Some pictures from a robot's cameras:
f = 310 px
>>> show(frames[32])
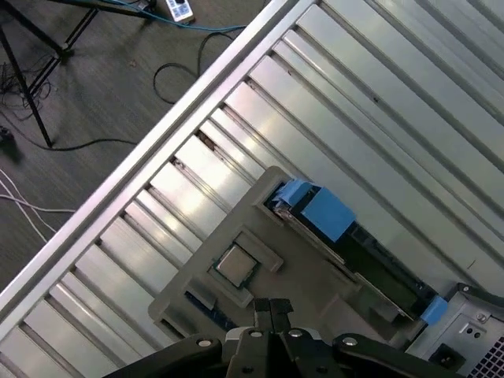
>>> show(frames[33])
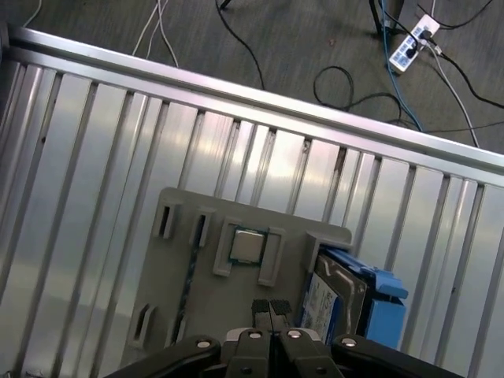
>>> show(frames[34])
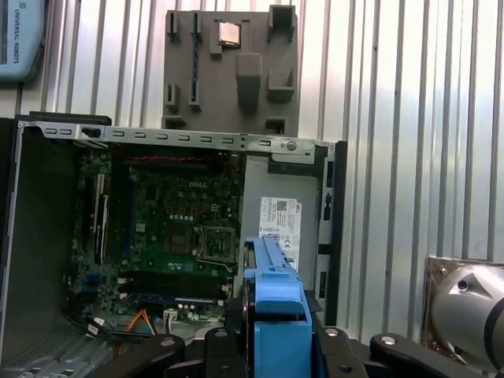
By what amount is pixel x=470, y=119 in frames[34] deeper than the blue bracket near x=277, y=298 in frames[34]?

37.1 centimeters

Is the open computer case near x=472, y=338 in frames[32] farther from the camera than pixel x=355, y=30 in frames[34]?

no

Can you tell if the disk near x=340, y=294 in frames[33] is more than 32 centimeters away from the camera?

no

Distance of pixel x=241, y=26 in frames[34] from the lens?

48.0 centimeters

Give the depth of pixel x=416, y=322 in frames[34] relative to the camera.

48.2 centimeters

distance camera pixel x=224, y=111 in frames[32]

34.9 centimeters

